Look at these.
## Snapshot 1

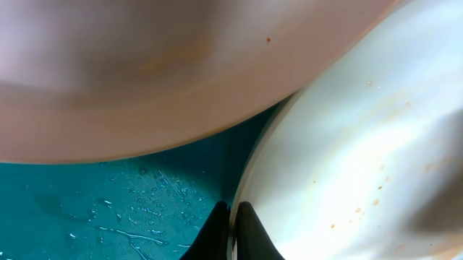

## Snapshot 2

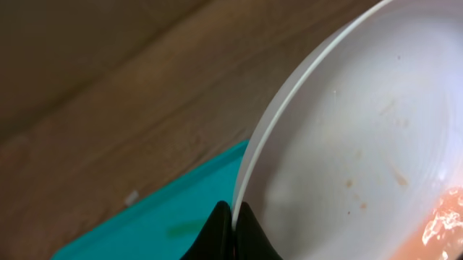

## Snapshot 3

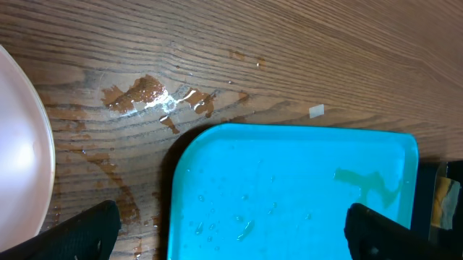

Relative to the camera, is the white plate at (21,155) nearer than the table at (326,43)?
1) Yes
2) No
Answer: 1
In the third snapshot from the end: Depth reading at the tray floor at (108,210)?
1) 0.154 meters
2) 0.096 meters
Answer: 2
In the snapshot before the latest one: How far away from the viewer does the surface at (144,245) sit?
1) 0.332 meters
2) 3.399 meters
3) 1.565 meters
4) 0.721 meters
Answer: 1
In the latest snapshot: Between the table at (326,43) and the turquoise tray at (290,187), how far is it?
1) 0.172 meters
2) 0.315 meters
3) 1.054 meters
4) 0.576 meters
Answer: 1
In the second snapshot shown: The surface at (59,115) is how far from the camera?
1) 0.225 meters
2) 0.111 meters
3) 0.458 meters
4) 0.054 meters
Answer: 3
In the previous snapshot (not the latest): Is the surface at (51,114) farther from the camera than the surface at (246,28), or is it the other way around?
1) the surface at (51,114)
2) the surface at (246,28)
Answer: 1
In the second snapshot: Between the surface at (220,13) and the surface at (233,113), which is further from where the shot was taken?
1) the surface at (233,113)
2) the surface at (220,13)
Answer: 2
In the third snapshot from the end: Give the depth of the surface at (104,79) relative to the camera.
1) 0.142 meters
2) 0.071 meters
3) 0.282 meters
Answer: 2
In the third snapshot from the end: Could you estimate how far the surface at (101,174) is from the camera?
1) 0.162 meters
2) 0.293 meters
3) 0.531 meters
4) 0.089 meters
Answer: 4
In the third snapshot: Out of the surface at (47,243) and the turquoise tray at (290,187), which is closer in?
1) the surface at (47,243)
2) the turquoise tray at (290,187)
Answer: 1
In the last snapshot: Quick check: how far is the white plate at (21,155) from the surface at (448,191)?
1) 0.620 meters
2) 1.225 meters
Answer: 1
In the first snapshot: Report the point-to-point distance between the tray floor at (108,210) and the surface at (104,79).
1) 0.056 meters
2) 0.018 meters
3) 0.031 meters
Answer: 1
